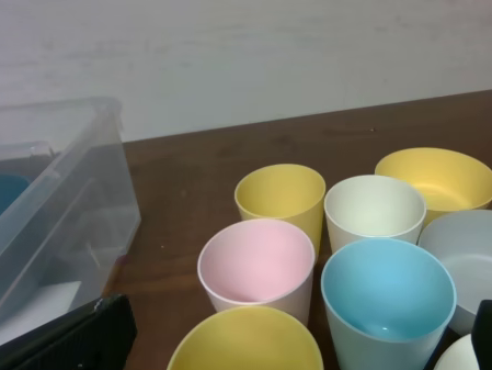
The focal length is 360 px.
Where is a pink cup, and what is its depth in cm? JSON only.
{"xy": [259, 256], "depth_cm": 27.5}
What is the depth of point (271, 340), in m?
0.204
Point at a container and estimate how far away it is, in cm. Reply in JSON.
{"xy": [32, 269], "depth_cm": 22.7}
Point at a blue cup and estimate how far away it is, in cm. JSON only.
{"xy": [387, 286], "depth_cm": 25.1}
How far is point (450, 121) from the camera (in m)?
0.570
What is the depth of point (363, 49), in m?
0.584
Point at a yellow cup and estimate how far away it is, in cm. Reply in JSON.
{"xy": [249, 352], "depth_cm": 21.1}
